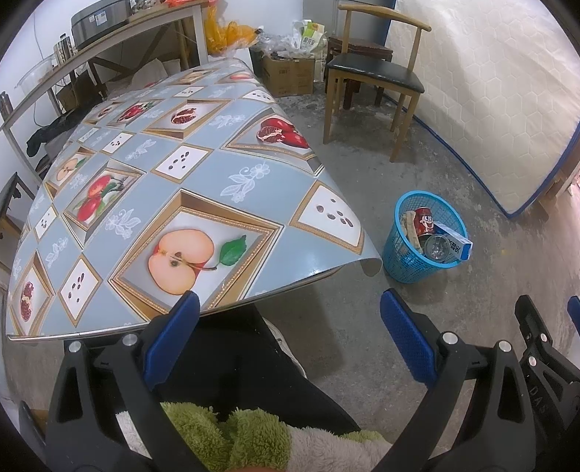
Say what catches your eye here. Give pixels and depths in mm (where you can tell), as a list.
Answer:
- table (172, 187): 234 mm
- chair (374, 75): 662 mm
- bin (424, 243)

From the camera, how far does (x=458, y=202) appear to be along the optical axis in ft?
2.81

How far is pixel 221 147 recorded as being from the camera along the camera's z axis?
26.9 cm

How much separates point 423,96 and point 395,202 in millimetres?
937

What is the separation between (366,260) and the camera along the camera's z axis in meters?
0.19

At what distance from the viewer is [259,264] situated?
7.16 inches

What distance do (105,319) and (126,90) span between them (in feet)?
4.47

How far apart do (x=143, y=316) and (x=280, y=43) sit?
1.65 meters

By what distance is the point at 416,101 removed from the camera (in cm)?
67.8

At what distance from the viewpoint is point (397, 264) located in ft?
1.96

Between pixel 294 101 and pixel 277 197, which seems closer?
pixel 277 197

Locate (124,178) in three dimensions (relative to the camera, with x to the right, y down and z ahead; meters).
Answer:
(-0.234, -0.080, 0.249)

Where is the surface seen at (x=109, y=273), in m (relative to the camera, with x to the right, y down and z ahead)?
(-0.185, 0.040, 0.175)

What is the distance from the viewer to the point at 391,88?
26.64 inches

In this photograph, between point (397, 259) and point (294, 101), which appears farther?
point (294, 101)

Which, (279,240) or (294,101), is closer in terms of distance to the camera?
(279,240)

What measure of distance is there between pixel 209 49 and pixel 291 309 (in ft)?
5.62

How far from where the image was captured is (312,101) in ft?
4.23
